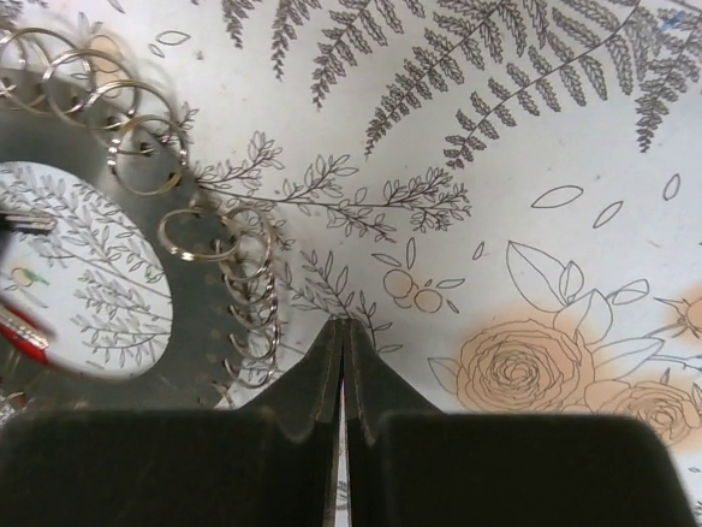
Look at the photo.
> Please tell me whether point (x=108, y=93) or point (x=142, y=457) is farther from the camera.
Probably point (x=108, y=93).
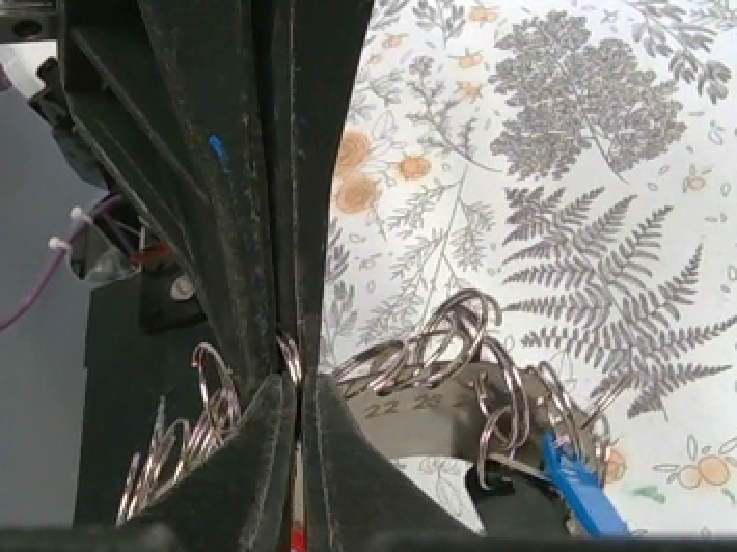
> Please tell me whether point (x=389, y=28) or point (x=634, y=277) is farther from the camera.
Probably point (x=389, y=28).
